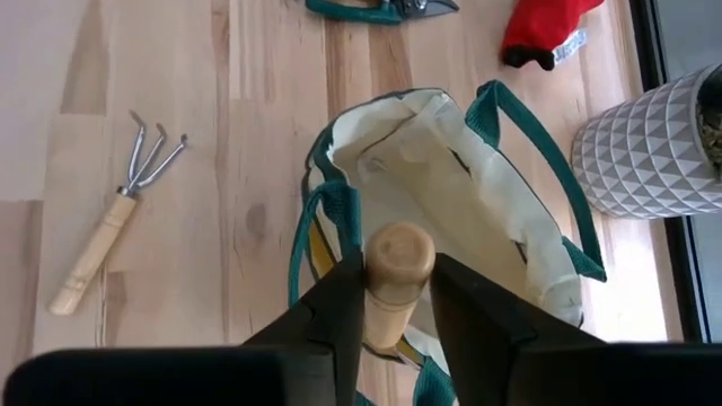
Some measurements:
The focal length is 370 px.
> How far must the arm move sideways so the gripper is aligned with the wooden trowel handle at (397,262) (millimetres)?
left by 3 mm
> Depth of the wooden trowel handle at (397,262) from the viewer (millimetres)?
89 mm
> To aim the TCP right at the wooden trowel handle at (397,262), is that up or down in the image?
up
